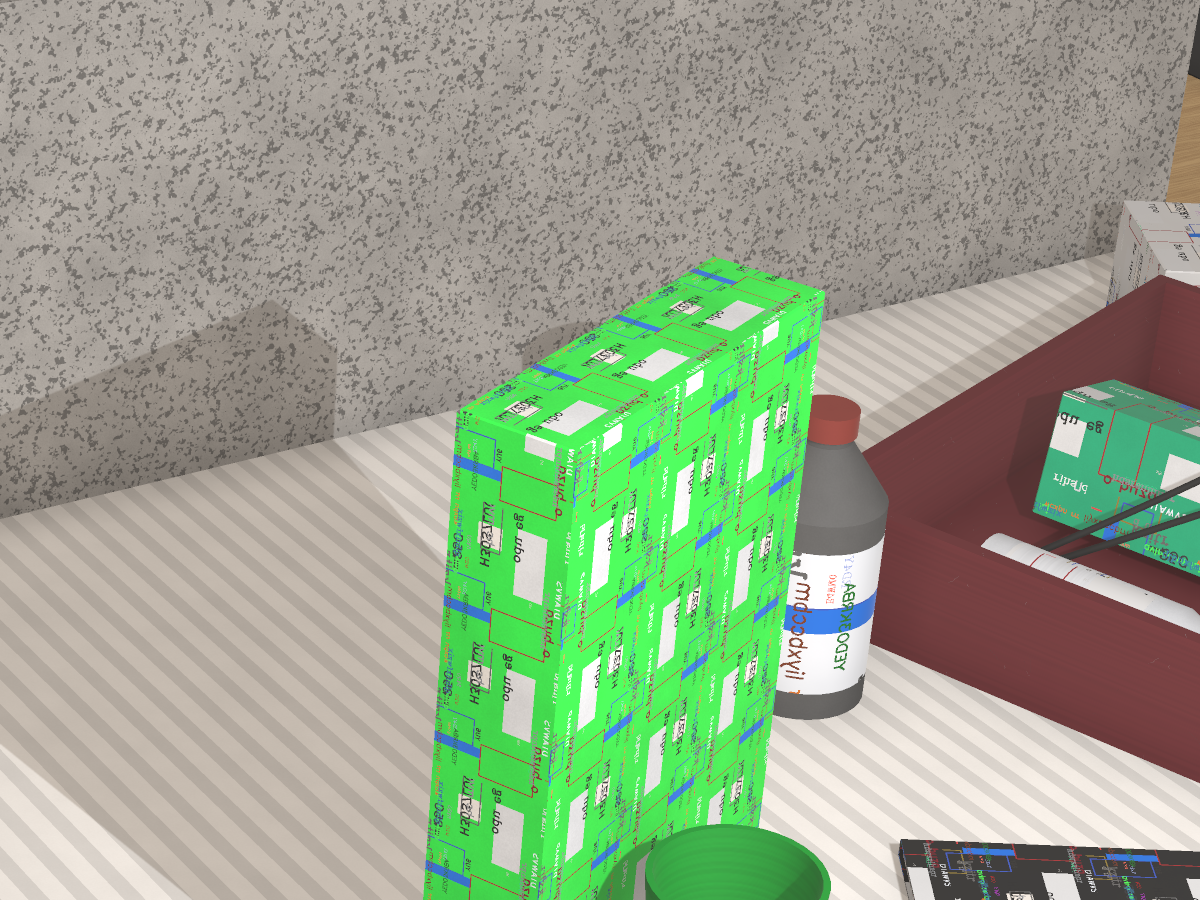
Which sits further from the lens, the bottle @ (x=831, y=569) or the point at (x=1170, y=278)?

point at (x=1170, y=278)

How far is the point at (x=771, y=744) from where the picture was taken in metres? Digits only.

1.61

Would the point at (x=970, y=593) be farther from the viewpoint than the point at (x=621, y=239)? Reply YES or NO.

NO

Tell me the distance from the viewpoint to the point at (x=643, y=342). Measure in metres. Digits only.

1.28

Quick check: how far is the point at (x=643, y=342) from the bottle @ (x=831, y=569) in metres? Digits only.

0.35

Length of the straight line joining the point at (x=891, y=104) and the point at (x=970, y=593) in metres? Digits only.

0.47

